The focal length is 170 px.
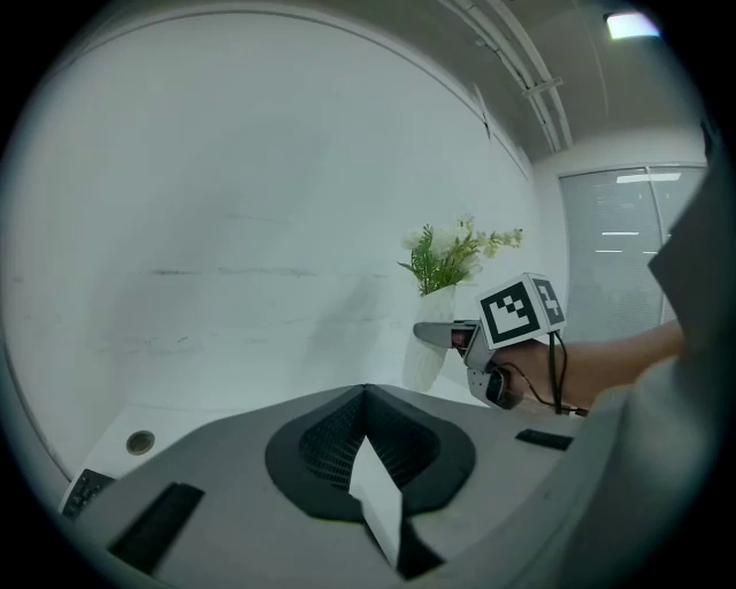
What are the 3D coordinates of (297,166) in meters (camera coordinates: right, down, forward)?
(-0.179, -0.325, 0.358)

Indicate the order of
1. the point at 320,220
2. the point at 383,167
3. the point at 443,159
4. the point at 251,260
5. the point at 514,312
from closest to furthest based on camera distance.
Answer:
the point at 514,312, the point at 251,260, the point at 320,220, the point at 383,167, the point at 443,159

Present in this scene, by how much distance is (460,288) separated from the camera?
658 mm

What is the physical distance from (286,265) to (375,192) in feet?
1.058

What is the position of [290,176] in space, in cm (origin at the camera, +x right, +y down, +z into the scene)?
(-19.1, -29.1, 35.5)

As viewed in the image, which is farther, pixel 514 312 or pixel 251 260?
pixel 251 260

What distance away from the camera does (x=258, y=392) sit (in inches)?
13.18

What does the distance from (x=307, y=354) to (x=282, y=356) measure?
0.059m

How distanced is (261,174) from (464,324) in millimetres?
514

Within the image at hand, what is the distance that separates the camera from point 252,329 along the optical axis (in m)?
0.334

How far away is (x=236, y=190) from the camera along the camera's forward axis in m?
0.302

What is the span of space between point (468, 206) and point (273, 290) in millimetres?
845

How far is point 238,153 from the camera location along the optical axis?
11.39 inches

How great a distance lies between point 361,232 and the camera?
1.471 ft

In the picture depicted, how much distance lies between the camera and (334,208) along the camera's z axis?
0.410 m

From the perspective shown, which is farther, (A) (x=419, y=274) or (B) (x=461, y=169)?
(B) (x=461, y=169)

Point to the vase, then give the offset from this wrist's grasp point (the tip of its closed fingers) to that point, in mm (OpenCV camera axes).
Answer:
(428, 346), offset (95, 35, 172)

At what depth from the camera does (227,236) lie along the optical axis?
30.4 centimetres
